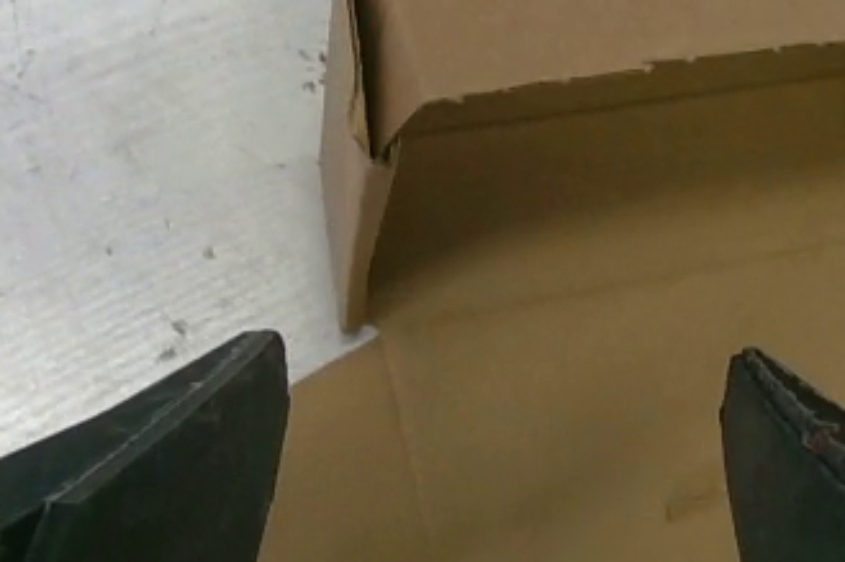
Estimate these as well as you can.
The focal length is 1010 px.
Compared with the jaws, the box at (651,127) is off to the right.
The forward distance from the fingertips along the tool axis to the box at (651,127) is 13 cm.
